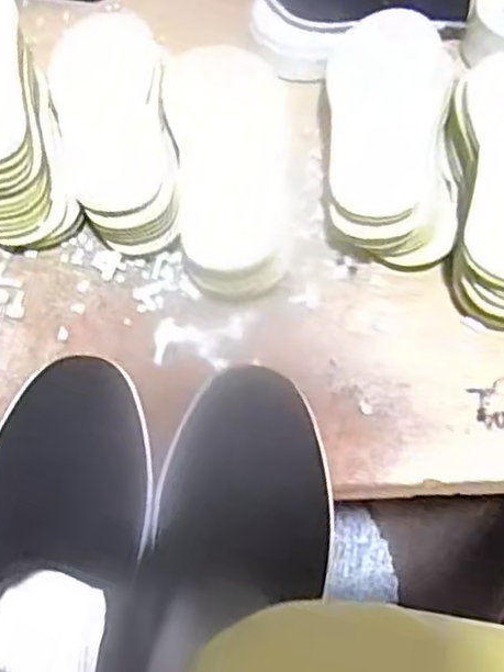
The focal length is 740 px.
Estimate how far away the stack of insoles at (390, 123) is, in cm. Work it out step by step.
Edge pixels: (393, 8), (395, 266)
True span ≈ 21.2 cm
Span in the image = √((395 − 393)² + (266 − 8)²) = 258 px
Distance from the camera = focal length × true span / span in the image = 740 × 21.2 / 258 = 60.8 cm
